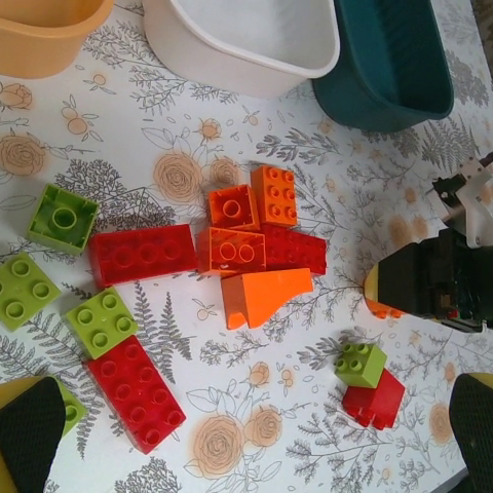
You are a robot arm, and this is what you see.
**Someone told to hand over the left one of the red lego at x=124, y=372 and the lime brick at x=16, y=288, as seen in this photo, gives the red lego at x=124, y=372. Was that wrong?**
yes

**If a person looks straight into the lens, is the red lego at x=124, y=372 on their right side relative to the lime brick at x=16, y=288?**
no

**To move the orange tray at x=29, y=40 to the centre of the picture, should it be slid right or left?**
right

